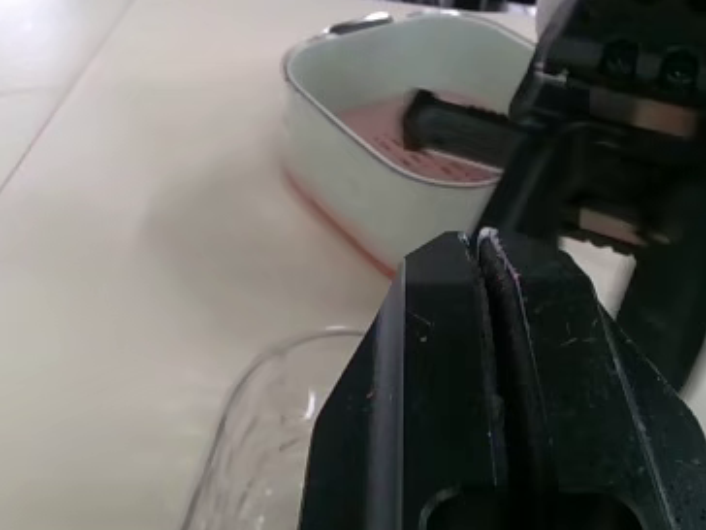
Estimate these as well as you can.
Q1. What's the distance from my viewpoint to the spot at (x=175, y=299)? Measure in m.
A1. 0.362 meters.

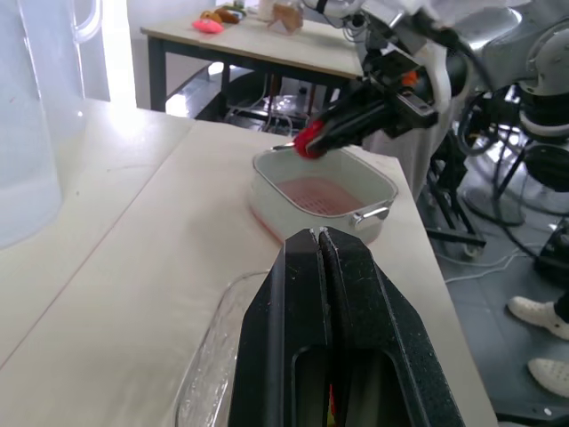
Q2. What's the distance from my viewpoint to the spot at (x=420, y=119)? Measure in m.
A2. 0.263 meters.

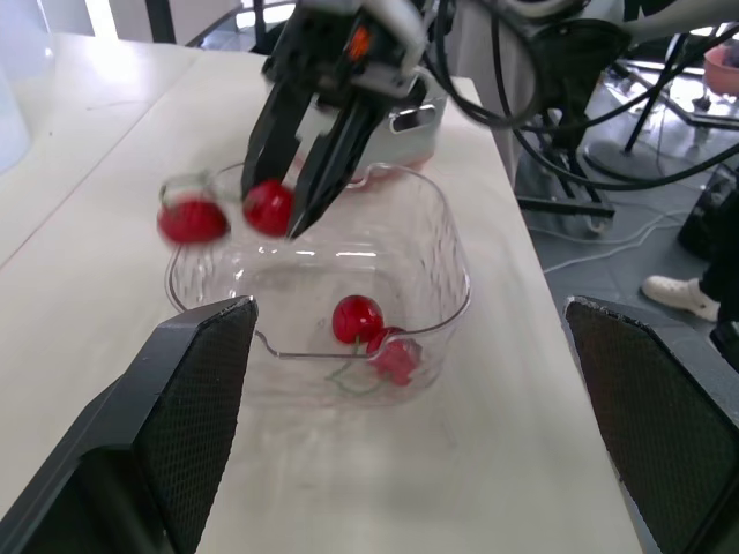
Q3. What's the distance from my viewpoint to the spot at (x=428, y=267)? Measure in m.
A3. 0.349 meters.

